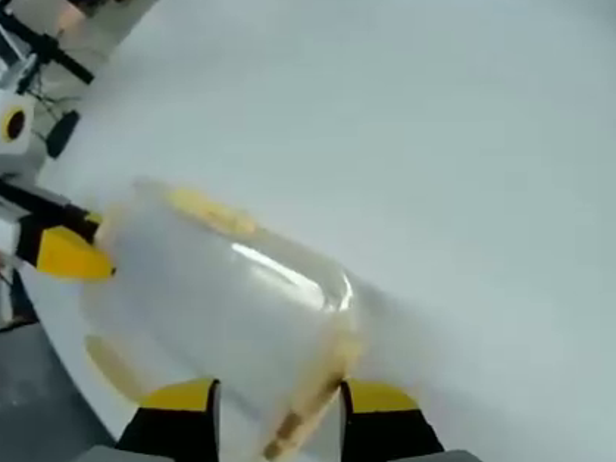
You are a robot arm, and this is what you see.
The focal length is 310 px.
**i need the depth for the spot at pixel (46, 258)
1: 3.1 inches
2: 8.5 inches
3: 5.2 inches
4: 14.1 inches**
3

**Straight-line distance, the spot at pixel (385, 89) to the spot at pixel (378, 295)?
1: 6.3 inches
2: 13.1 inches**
1

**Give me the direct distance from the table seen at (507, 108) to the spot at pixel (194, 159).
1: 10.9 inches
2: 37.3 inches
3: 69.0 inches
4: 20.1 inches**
1

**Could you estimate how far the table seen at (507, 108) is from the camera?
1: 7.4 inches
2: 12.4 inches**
1

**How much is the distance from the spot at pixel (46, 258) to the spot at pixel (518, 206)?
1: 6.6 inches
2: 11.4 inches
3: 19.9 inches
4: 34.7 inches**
2

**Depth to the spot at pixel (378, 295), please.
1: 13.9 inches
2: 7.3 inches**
2

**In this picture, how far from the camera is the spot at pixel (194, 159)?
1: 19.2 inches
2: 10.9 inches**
2

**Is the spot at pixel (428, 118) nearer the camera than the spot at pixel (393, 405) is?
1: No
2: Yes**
1

